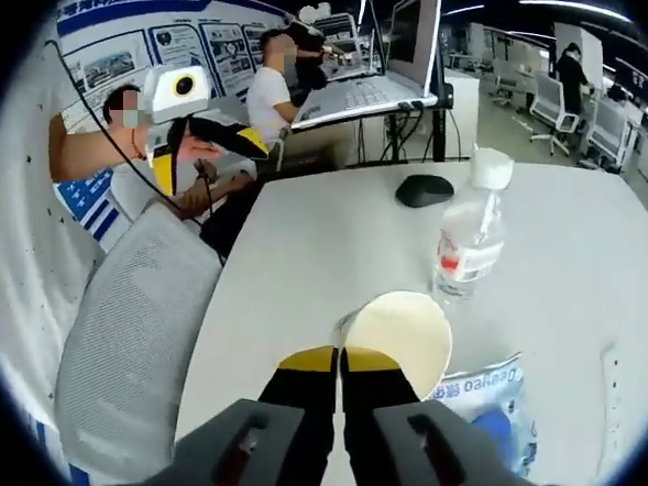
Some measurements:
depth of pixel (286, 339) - 258 millimeters
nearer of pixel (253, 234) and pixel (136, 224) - pixel (136, 224)
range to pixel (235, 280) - 339 millimeters
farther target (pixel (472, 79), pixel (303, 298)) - pixel (472, 79)
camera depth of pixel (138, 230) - 268 millimeters
